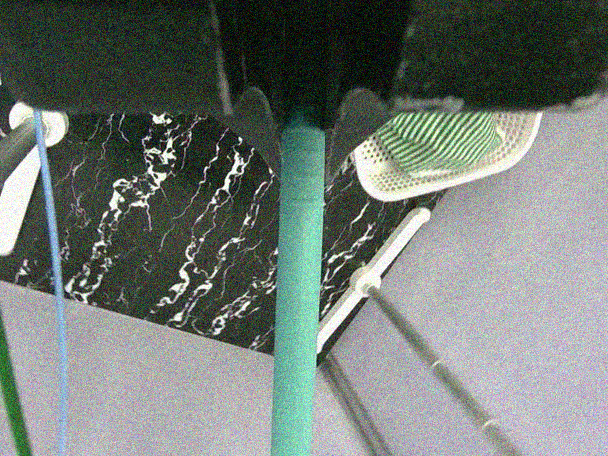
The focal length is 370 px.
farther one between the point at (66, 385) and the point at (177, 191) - the point at (177, 191)
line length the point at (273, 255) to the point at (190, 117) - 0.27 meters
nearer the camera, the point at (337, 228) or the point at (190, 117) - the point at (190, 117)
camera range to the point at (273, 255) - 0.67 meters
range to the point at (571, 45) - 0.03 meters
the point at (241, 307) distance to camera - 0.69 meters
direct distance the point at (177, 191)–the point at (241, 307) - 0.26 meters
